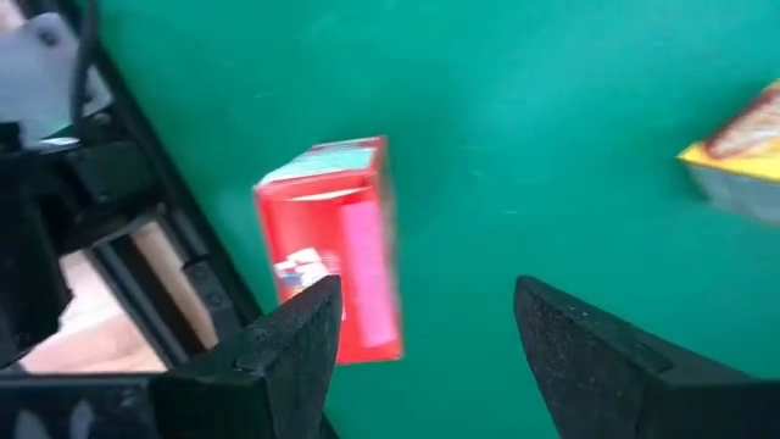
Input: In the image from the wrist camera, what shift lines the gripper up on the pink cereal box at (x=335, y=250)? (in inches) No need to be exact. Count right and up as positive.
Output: -1, +0
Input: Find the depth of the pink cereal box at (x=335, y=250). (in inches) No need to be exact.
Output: 5
